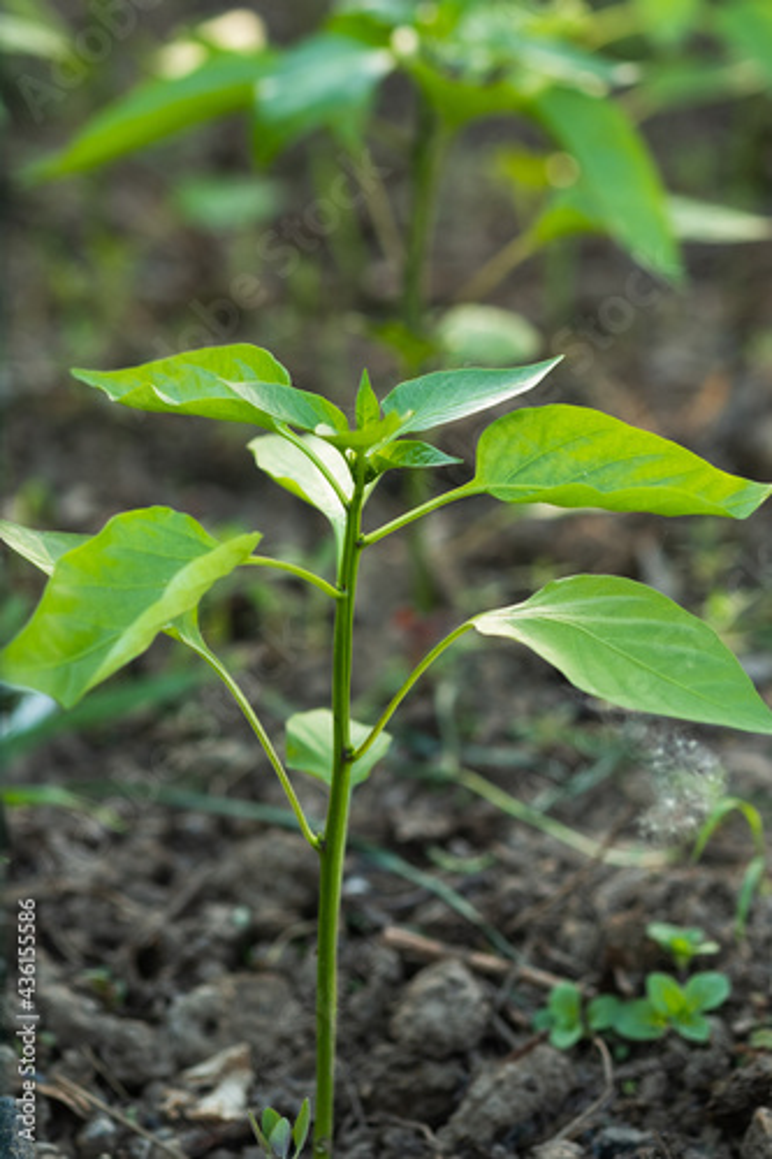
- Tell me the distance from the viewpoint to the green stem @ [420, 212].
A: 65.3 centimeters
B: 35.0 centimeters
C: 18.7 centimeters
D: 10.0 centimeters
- A
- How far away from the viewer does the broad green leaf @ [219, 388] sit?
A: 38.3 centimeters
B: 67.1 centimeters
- A
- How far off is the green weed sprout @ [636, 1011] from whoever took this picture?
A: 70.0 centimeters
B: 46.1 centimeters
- B
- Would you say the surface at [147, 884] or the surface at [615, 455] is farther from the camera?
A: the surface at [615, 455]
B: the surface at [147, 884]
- B
